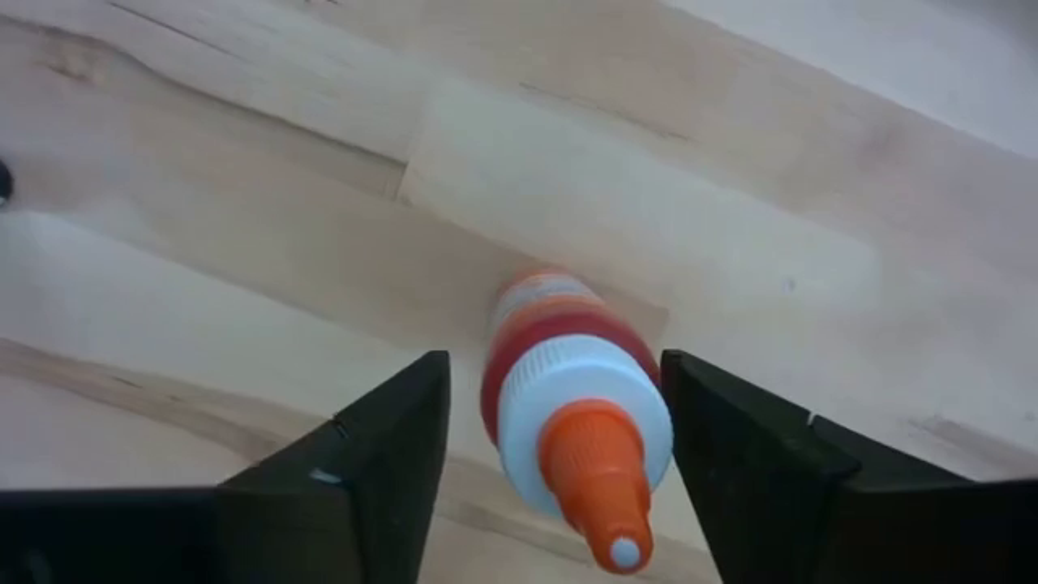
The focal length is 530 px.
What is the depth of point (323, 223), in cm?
17.5
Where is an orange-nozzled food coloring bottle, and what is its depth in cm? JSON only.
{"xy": [574, 407], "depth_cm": 7.6}
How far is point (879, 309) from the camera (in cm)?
18.4
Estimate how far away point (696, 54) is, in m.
0.171
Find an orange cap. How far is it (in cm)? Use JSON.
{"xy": [589, 448], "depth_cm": 7.0}
